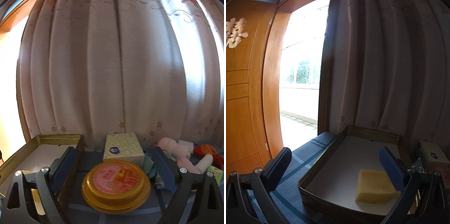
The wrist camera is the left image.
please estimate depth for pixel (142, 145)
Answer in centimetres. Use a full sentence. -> Pixel (142, 145) has a depth from the camera of 31.8 centimetres.
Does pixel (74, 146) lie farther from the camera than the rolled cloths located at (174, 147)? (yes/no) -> yes
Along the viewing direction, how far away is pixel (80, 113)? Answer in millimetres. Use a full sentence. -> The range from the camera to pixel (80, 113) is 301 millimetres.
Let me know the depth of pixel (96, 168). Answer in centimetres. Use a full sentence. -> The estimated depth of pixel (96, 168) from the camera is 16.9 centimetres.
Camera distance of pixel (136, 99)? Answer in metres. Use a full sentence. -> The estimated depth of pixel (136, 99) from the camera is 0.291 metres.
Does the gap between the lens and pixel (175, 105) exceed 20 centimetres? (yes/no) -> yes
